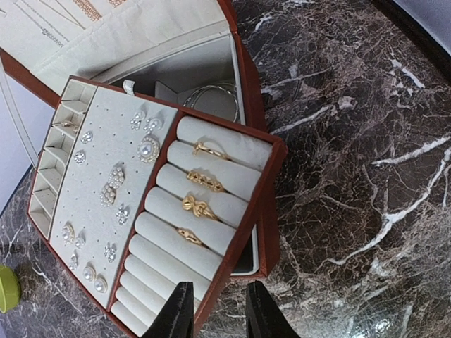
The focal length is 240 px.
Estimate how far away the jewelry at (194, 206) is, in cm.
12.6
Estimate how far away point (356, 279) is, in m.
0.16
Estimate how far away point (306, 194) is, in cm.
18.5
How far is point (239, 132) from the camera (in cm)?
12.3
